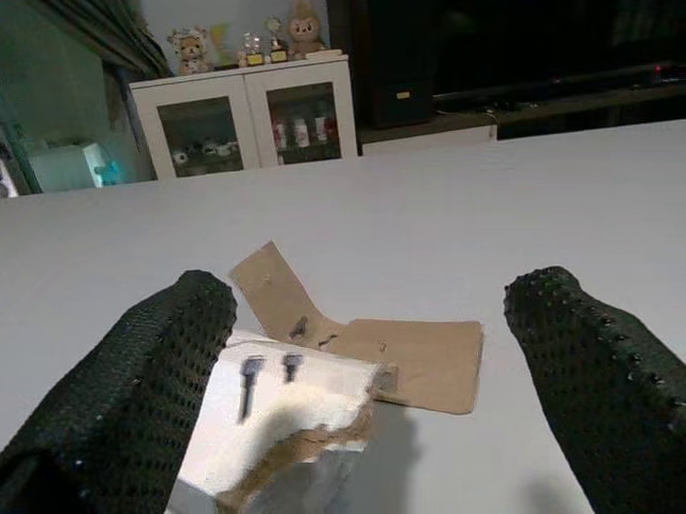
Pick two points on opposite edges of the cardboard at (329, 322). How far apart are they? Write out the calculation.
Physical span: about 13.2 cm
Edges: (238, 286), (477, 380)
Span in pixels = sqrt((477 - 238)^2 + (380 - 286)^2) = 257 px
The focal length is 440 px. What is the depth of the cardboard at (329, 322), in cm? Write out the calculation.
Depth = focal length * physical span / span in pixels = 440 * 13.2 / 257 = 22.6 cm
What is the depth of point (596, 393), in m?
0.07
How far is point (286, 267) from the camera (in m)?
0.27
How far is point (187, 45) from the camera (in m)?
1.48
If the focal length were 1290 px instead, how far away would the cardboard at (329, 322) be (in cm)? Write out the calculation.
Depth = focal length * physical span / span in pixels = 1290 * 13.2 / 257 = 66.3 cm
